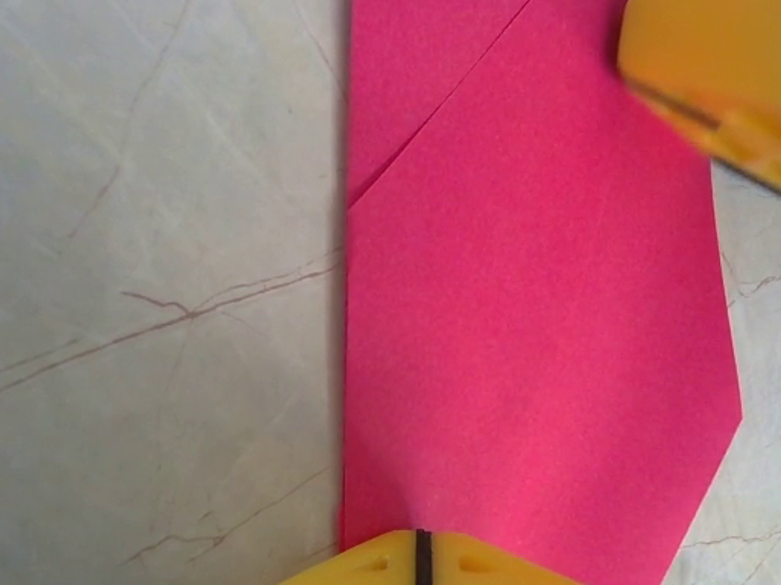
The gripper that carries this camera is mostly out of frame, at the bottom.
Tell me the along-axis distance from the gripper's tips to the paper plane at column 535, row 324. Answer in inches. about 1.1 in
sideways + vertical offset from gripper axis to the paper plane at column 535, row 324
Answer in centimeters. right: 1.9 cm / up: 2.9 cm
